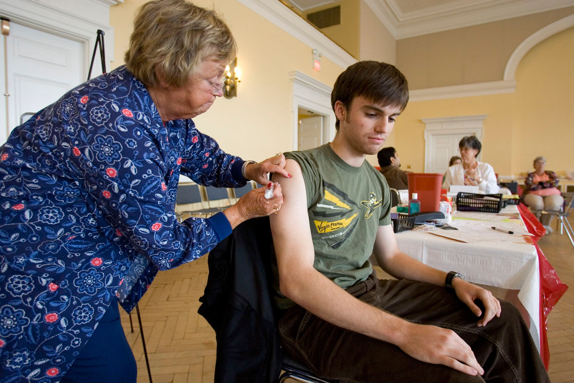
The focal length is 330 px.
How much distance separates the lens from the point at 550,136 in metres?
8.79

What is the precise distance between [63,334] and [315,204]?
766 millimetres

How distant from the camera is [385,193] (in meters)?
1.36

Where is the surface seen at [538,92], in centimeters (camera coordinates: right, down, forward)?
(669, -263, 887)

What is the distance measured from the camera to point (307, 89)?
673cm

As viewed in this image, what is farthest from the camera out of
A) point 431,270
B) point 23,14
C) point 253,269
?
point 23,14

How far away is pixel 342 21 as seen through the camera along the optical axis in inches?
328

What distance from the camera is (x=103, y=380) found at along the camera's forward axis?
2.94ft

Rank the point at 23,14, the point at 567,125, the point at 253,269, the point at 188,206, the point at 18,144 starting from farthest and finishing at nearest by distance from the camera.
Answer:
the point at 567,125, the point at 188,206, the point at 23,14, the point at 253,269, the point at 18,144

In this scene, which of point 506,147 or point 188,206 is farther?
point 506,147

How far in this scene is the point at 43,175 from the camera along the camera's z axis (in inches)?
31.2

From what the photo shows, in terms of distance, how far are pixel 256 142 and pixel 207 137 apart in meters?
4.31

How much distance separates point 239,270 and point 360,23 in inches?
333

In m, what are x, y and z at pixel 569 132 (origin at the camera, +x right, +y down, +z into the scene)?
(7.28, -1.52, 8.57)

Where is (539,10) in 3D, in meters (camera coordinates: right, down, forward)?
(6.54, -4.67, 8.62)

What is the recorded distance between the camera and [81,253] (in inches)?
31.9

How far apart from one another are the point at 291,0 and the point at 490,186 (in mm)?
7153

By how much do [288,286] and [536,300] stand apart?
0.96m

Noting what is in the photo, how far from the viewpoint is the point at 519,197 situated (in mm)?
2998

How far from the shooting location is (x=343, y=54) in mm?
7773

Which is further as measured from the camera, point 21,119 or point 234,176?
point 21,119

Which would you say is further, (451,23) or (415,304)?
(451,23)

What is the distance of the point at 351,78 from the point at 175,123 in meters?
0.65
